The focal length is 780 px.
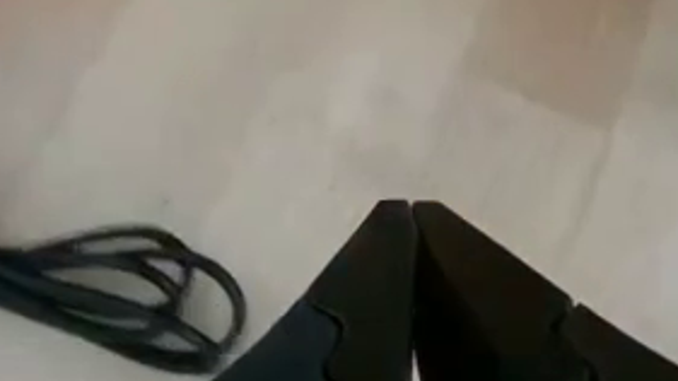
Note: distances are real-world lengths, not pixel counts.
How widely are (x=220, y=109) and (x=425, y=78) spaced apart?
0.194 ft

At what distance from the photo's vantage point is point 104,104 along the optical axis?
213mm

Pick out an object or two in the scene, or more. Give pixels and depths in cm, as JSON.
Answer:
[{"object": "table", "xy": [406, 107], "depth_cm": 22.2}]

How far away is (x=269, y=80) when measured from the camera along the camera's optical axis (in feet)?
0.719

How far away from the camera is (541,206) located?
220mm

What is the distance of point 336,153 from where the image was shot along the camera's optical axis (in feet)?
0.712

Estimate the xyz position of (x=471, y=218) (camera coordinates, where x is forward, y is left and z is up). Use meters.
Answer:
(0.218, -0.036, -0.007)

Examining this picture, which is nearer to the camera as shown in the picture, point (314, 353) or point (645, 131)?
point (314, 353)

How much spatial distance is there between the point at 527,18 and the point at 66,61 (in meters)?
0.135

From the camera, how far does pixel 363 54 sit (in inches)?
8.80

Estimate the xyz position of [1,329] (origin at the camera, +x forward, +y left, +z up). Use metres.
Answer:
(0.199, 0.085, -0.035)

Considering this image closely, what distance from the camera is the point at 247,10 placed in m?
0.222

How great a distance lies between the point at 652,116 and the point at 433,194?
0.070 metres

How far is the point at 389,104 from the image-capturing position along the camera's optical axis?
222 mm

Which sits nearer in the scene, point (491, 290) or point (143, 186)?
point (491, 290)

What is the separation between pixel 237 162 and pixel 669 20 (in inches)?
5.40

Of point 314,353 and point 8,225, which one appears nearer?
point 314,353

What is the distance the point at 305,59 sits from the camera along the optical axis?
22.1 centimetres
